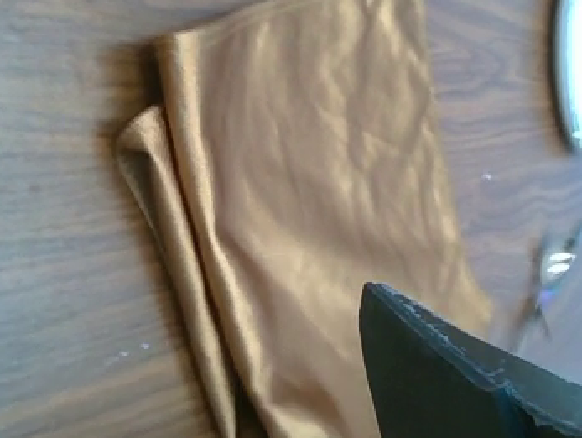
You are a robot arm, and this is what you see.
Operator: Using depth, how far is the spot at <510, 279> from the spot at <118, 230> in mm?
Robot: 411 millimetres
Operator: Let me know the depth of the spot at <477, 363>. Measure in mm.
Robot: 102 millimetres
Operator: What's the depth to the spot at <118, 230> in mm?
Robot: 229 millimetres
Operator: From where this photo was taken, how far away is the spot at <51, 158> in mm?
Robot: 205 millimetres
Operator: Give an estimate of the distance between the spot at <477, 363> and the spot at <42, 119>. Measure in mm.
Robot: 156 millimetres
Operator: Is the spot at <42, 119> nearer to the point the photo was taken from than the spot at <463, 311>?
Robot: yes
Operator: Find the real distance, not the image one, between the spot at <51, 158> and the spot at <366, 334>. Measure in mm.
Robot: 119 millimetres
